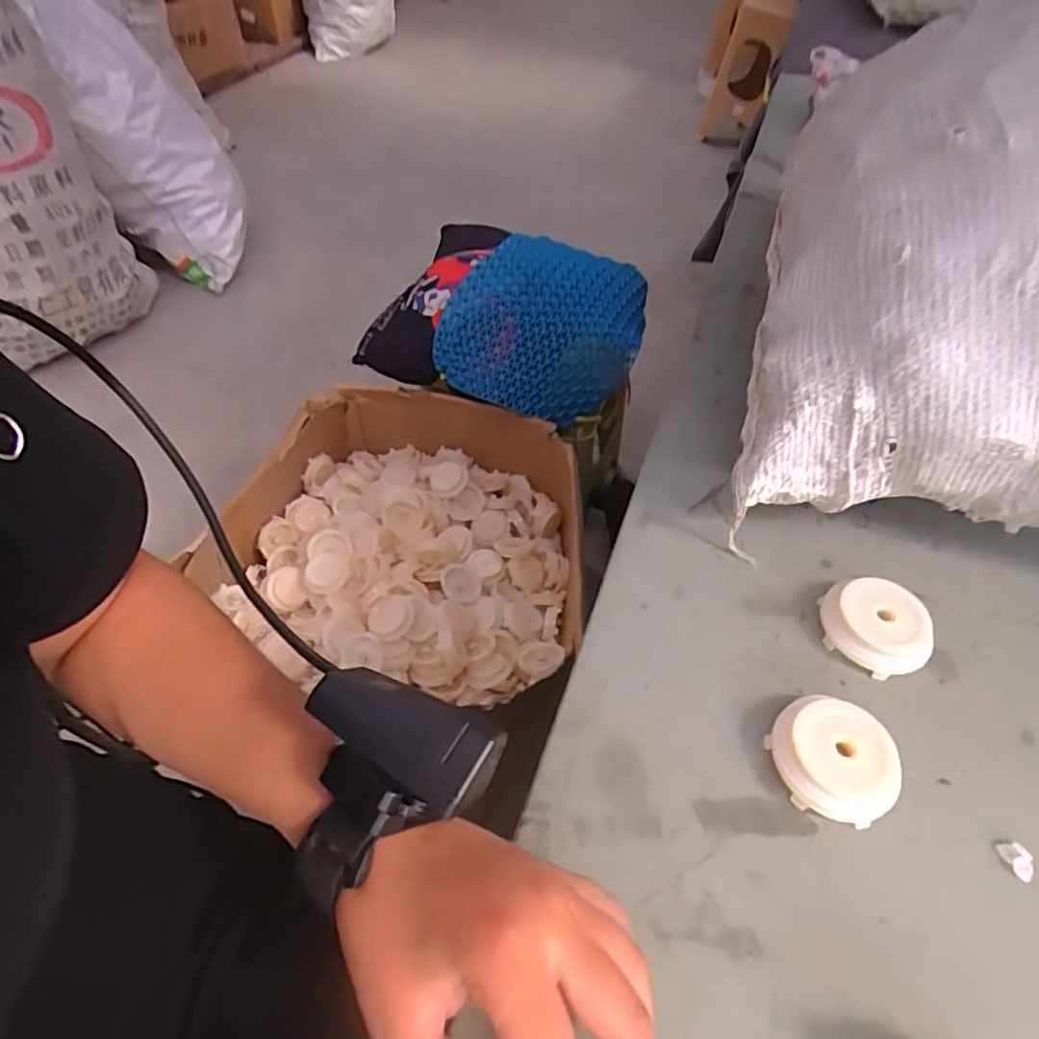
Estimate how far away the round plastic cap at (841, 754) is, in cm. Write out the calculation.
Edge pixels: (765, 748), (897, 749)
Physical span ≈ 6.4 cm
Span in pixels = √((897 − 765)² + (749 − 748)²) = 132 px
Focal length ≈ 640 px
Distance = focal length × physical span / span in pixels = 640 × 6.4 / 132 = 31.0 cm
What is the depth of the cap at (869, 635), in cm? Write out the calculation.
Edge pixels: (821, 627), (933, 627)
Physical span ≈ 6.3 cm
Span in pixels = 933 − 821 = 112 px
Distance = focal length × physical span / span in pixels = 640 × 6.3 / 112 = 36.0 cm
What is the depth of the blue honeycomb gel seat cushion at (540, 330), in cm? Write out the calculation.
Edge pixels: (448, 299), (636, 361)
Physical span ≈ 30.9 cm
Span in pixels = √((636 − 448)² + (361 − 299)²) = 198 px
Distance = focal length × physical span / span in pixels = 640 × 30.9 / 198 = 99.9 cm
